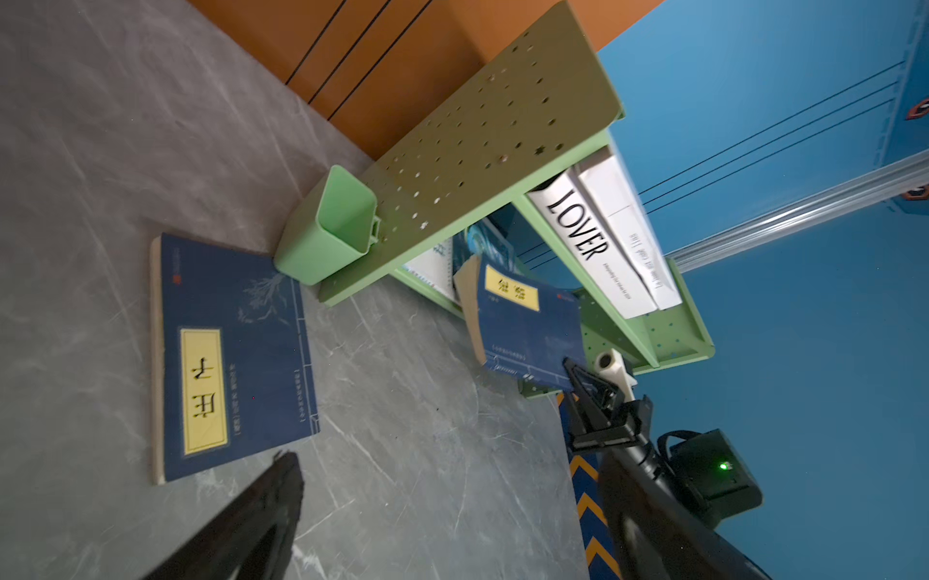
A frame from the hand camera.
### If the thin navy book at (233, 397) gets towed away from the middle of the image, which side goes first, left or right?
left

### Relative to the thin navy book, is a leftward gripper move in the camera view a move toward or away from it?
toward

